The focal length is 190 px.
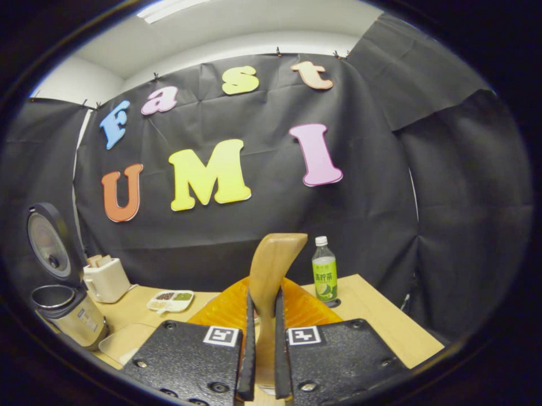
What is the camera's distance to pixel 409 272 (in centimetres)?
65.6

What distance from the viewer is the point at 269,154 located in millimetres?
712

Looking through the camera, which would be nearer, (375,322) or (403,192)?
(375,322)

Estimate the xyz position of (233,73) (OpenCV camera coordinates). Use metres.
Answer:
(-0.190, -0.801, 0.731)

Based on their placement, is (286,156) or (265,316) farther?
(286,156)

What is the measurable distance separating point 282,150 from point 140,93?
1.012m

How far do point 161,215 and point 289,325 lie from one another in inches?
30.55

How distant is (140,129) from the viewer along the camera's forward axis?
0.702 meters

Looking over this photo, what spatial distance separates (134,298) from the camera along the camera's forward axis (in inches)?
17.73

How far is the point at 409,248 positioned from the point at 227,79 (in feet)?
4.347

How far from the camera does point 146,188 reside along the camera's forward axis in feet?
2.256

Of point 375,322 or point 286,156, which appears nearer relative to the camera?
point 375,322

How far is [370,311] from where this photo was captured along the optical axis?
12.75 inches

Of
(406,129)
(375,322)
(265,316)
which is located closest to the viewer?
(265,316)

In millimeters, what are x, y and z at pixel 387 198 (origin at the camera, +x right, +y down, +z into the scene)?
(502, -26, 673)

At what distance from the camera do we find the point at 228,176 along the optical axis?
70.8 cm

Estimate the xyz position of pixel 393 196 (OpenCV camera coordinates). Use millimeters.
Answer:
(541, -35, 669)

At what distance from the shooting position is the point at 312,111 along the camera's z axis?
71.1 centimetres

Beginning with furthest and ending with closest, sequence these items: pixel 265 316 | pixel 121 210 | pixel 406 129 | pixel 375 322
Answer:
pixel 121 210 > pixel 406 129 > pixel 375 322 > pixel 265 316

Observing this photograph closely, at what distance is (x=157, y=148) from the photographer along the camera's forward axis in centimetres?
70.8

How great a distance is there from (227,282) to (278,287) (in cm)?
67.0

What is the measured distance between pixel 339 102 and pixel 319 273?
0.818 metres

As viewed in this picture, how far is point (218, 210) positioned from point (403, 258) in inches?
34.76
